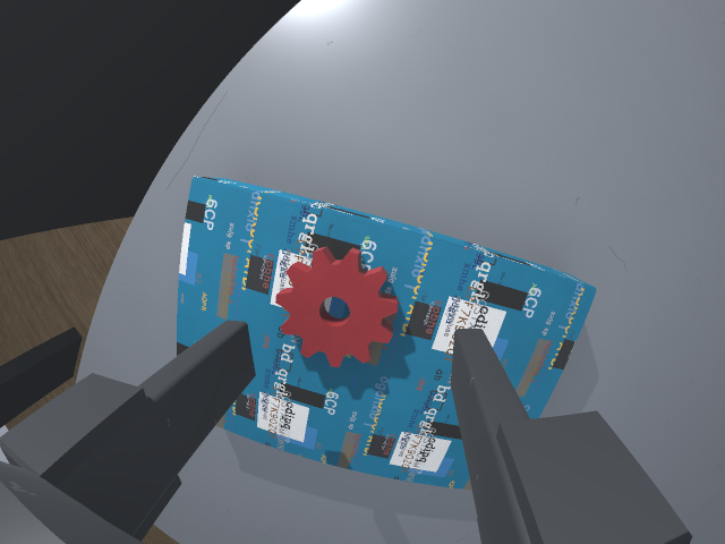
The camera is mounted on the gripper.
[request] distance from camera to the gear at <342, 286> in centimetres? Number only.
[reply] 12.7
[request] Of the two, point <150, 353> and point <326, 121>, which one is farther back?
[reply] point <150, 353>
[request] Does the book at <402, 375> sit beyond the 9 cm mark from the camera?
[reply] yes
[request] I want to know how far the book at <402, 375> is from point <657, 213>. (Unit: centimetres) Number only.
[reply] 17.3
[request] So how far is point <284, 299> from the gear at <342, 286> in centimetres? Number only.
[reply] 2.5
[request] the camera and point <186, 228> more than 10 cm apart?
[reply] yes
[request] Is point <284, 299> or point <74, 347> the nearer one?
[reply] point <284, 299>
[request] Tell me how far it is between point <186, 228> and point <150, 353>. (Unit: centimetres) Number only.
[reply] 11.6
